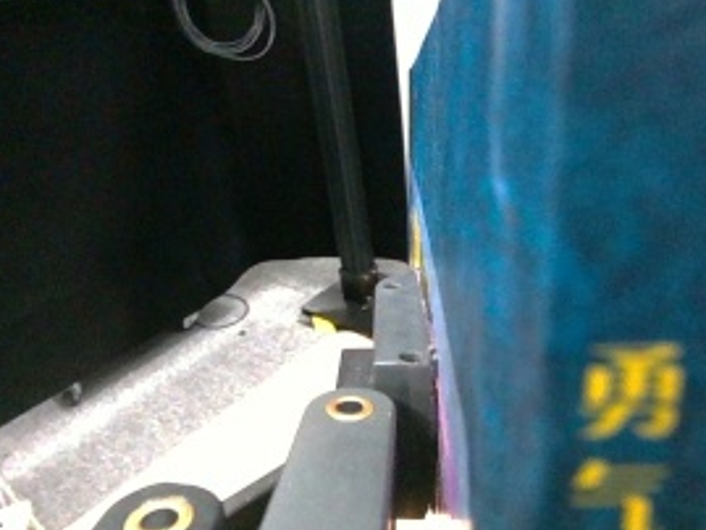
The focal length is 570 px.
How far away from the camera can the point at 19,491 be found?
144.3cm

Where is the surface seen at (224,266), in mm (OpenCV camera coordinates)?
(-391, 5, 1791)

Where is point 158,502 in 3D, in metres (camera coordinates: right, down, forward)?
(-0.020, 0.025, 0.061)

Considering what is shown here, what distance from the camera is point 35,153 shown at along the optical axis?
1277 mm

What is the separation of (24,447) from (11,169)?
2.562 feet

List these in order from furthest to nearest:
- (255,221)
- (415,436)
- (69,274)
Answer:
(255,221)
(69,274)
(415,436)

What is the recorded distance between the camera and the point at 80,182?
1372mm

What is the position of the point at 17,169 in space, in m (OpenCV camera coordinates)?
(-0.707, -0.202, 1.262)

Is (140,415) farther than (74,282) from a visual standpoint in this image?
Yes

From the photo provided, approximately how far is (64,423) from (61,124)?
83.5 centimetres

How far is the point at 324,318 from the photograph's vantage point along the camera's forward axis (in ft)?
6.07

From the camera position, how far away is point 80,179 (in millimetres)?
1370

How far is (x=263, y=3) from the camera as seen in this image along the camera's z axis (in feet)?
4.79

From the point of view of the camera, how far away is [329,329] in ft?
5.89

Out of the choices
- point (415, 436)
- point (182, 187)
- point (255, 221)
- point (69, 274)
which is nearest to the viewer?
point (415, 436)

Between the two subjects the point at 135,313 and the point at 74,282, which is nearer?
the point at 74,282

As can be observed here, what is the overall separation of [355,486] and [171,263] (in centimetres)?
166.3

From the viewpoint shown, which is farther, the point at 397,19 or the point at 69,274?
the point at 397,19

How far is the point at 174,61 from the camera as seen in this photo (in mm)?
1432

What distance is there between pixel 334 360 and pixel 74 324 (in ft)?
3.44

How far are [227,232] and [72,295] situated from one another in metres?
0.46

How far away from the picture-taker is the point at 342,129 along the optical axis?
1568 millimetres

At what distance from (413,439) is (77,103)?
1417 mm
